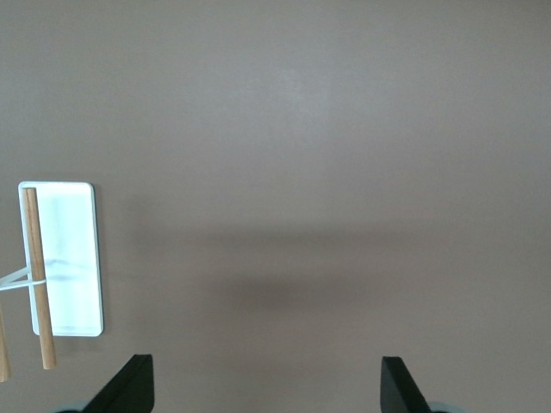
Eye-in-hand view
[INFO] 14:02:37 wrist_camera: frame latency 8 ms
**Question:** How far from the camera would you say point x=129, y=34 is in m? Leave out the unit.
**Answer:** 0.544

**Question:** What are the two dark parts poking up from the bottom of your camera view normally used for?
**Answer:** Grasping and holding objects

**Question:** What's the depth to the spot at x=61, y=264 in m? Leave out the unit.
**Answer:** 0.593

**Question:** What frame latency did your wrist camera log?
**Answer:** 8 ms

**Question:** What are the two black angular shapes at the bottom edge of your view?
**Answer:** They are the tips of my gripper's fingers.

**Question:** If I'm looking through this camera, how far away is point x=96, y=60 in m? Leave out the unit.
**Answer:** 0.552

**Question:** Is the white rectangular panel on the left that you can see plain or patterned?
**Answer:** Plain

